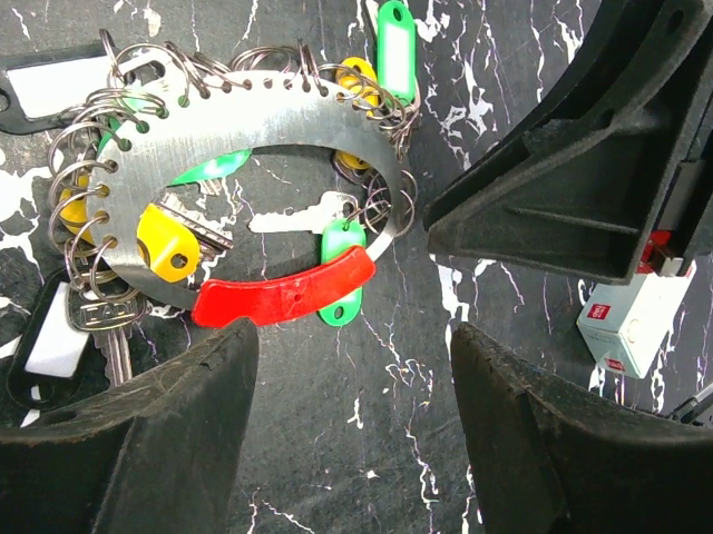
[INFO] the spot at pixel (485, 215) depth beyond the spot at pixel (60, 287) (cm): 3.5
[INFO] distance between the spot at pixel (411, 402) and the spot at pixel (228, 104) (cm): 17.2
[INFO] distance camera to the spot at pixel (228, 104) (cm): 15.8
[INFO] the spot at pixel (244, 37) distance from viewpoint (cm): 18.7
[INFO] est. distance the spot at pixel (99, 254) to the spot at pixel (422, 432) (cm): 18.5
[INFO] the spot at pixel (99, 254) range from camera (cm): 15.0
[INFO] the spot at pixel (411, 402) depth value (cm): 25.2
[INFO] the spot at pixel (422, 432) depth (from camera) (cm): 25.9
